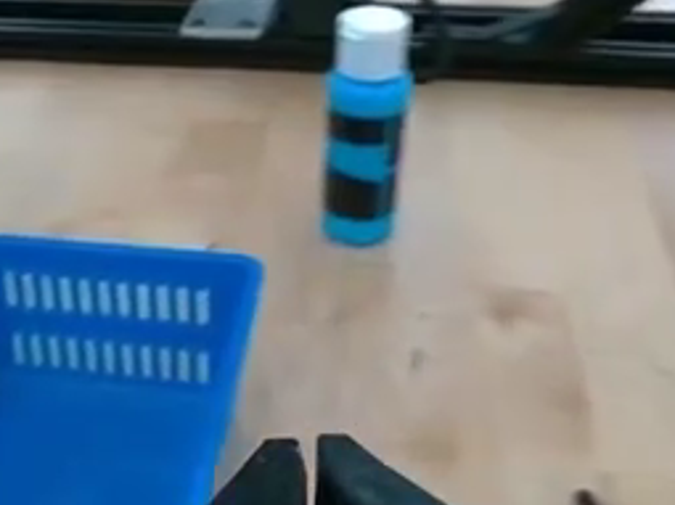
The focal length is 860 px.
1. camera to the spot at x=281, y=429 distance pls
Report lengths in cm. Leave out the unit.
30.0
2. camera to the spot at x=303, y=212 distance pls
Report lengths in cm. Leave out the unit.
41.1
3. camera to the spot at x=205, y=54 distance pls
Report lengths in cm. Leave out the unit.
53.4
